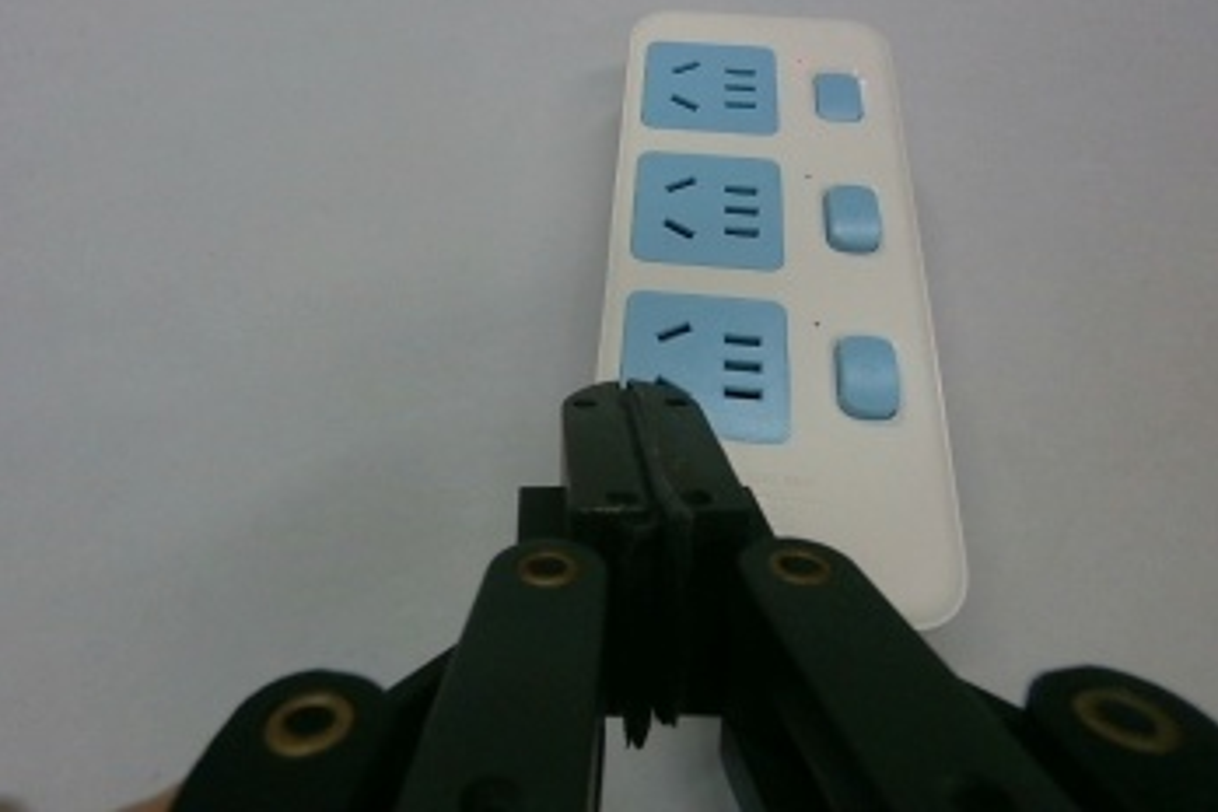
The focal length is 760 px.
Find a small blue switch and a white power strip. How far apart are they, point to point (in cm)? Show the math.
Small blue switch: at (866, 351), depth ~ 16.2 cm
White power strip: at (768, 299), depth ~ 16.8 cm
Gap in the image plane ~ 2.3 cm
Depth gap = 16.8 - 16.2 = 0.6 cm
Straight-line distance = sqrt(gap in the image plane**2 + depth gap**2) = sqrt(2.3**2 + 0.6**2) = 2.4 cm
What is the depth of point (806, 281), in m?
0.170
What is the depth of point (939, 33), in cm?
25.3
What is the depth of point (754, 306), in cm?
16.6
